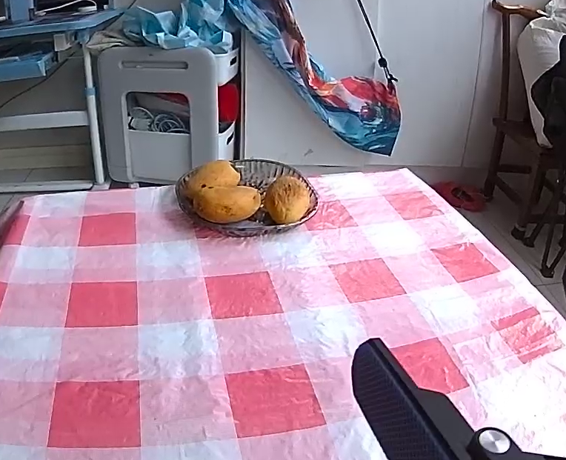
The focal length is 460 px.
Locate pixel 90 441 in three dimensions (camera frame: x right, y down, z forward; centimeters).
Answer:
(-10.5, 12.6, 22.9)

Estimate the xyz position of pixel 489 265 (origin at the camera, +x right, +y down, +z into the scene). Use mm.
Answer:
(209, 35, 424)

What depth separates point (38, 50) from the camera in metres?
0.884

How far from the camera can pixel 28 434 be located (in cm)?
22.1

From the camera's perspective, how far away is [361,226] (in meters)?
0.472

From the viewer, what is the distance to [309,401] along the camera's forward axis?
11.05 inches

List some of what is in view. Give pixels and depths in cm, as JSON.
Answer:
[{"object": "table", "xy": [170, 327], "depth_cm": 32.4}]

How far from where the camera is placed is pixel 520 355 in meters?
0.321

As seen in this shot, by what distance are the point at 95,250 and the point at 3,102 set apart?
1.280 m

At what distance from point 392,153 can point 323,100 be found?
33.8 cm

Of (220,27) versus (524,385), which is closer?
(524,385)

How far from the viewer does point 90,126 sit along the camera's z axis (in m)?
1.240

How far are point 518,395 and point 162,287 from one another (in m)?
0.294

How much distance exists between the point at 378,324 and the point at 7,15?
1.102 m

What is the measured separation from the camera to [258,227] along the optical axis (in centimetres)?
44.6

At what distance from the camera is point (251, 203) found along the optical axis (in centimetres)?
44.6

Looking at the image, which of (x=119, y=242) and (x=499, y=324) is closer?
(x=499, y=324)

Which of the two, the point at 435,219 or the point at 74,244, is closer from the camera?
the point at 74,244
